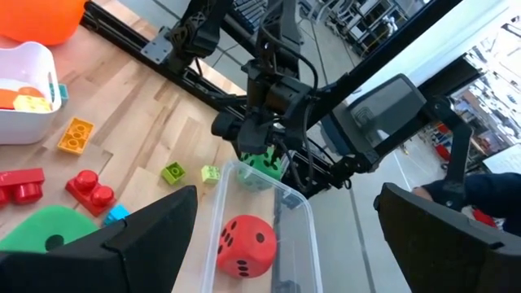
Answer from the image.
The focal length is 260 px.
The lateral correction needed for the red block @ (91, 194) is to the left.
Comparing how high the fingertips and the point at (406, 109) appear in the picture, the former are lower.
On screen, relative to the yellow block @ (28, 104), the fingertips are lower.
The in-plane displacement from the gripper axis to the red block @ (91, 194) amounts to 25.4 cm to the left and 13.1 cm down.
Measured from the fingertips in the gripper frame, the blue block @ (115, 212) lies 22.0 cm to the left, 15.6 cm down and 22.0 cm forward.
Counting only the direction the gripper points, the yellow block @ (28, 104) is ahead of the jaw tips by 25.3 cm.
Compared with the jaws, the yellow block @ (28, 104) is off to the left.
